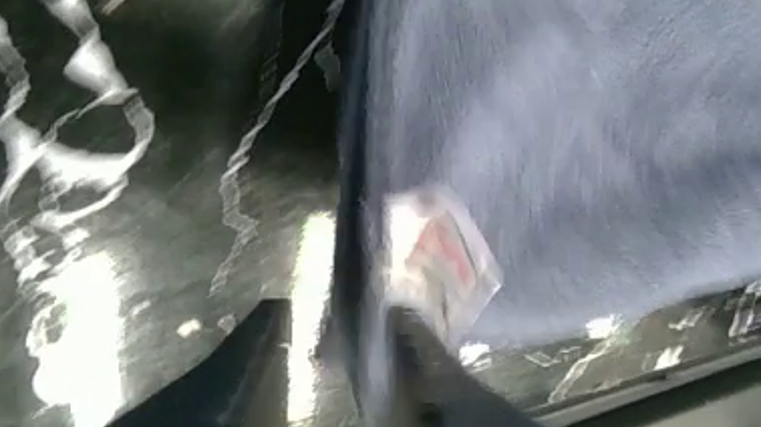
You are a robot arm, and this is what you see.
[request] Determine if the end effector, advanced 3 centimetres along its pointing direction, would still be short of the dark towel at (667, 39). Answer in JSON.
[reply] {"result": true}
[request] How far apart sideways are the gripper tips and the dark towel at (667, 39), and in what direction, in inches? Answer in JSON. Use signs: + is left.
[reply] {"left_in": -3.2}
